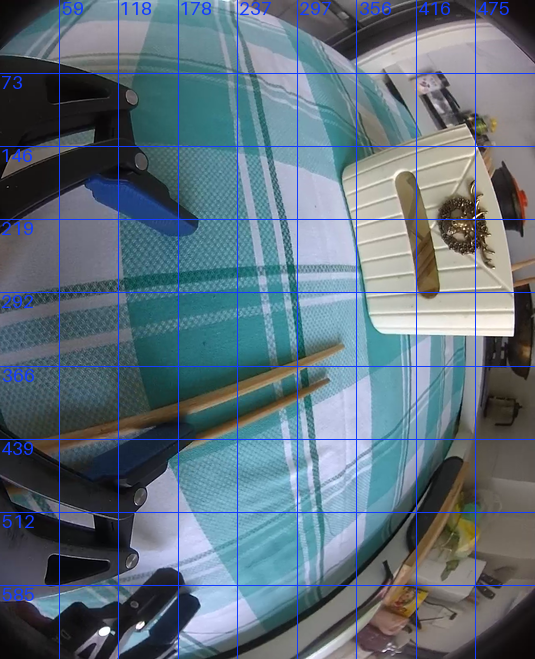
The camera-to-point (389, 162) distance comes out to 15 centimetres.
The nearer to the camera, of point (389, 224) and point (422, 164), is point (422, 164).
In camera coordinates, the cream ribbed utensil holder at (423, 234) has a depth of 15 centimetres.
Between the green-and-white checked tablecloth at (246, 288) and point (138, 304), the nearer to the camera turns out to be point (138, 304).
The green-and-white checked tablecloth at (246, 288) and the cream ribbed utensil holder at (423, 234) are 13 centimetres apart.
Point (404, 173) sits 14 centimetres from the camera.
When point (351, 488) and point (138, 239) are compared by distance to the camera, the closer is point (138, 239).
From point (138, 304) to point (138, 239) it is 3 centimetres.
